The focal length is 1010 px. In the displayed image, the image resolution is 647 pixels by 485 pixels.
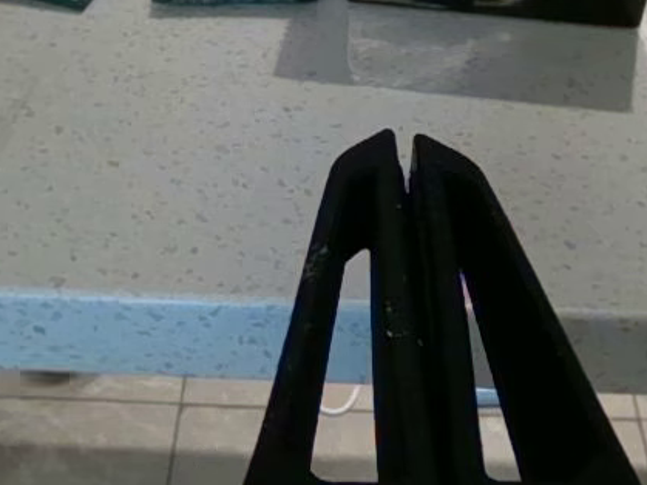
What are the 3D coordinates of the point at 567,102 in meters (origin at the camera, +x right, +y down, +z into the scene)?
(0.098, -0.056, 0.403)

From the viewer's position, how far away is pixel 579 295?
324 mm

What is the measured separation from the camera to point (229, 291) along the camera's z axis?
0.32 meters

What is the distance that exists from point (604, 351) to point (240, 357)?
118 mm

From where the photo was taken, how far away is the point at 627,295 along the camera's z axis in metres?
0.33

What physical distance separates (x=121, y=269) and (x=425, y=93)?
14.9cm

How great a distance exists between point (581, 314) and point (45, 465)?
1069mm

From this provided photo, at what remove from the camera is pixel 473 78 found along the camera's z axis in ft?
1.36

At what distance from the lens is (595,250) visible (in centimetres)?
34.2

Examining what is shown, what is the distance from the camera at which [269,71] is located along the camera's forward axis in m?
0.41

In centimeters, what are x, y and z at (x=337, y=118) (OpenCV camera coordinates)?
(0.5, -4.8, 39.2)

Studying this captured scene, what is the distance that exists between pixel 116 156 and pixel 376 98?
0.348 feet

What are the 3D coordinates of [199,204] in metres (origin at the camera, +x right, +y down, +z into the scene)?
(-0.043, -0.013, 0.353)

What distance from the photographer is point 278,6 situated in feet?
1.49

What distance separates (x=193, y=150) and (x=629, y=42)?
199 millimetres

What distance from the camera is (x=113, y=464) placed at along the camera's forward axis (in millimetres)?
1265

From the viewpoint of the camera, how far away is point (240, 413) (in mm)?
1317
